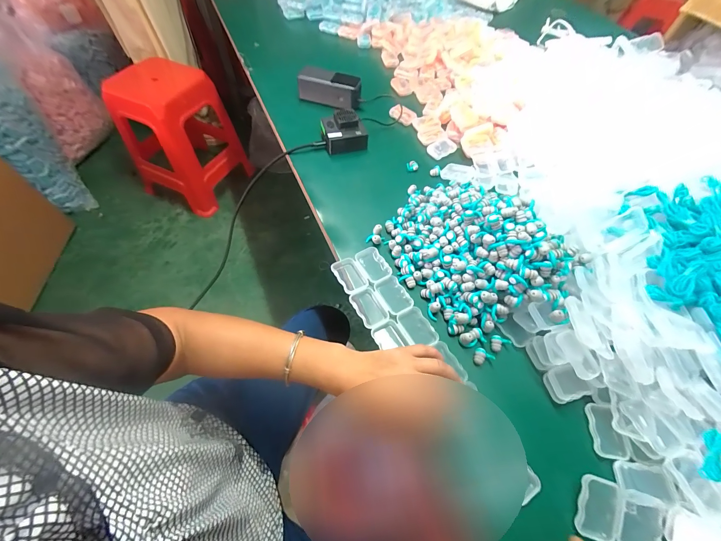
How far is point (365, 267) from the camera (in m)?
0.440
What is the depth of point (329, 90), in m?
0.652
